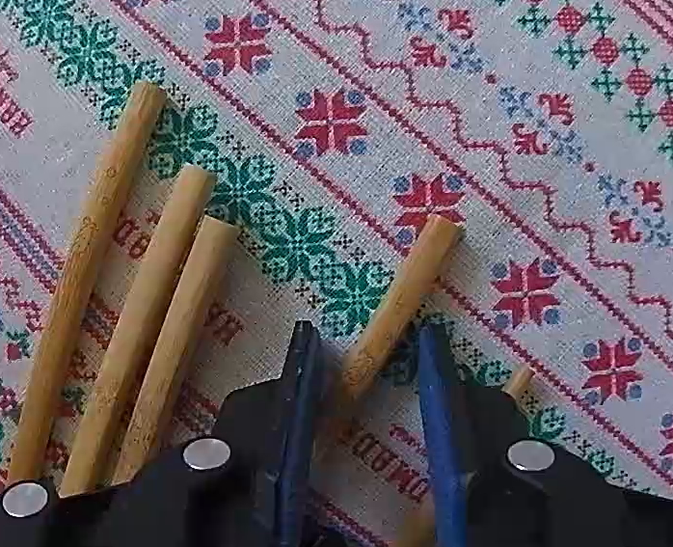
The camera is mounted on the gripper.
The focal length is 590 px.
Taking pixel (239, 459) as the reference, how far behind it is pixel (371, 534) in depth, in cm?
~4.2 centimeters

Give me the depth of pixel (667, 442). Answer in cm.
~12.3 centimeters

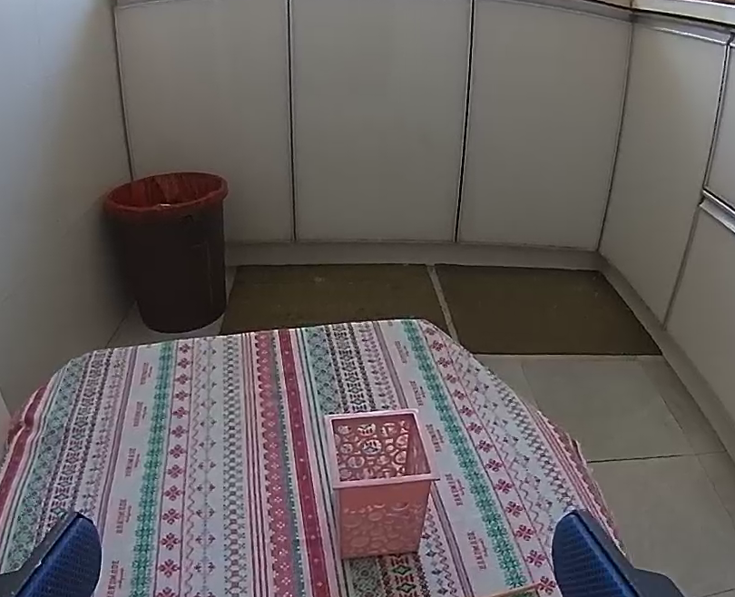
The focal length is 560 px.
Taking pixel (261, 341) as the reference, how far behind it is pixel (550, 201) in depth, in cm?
~68.2 centimeters

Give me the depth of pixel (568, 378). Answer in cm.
~107.5 centimeters

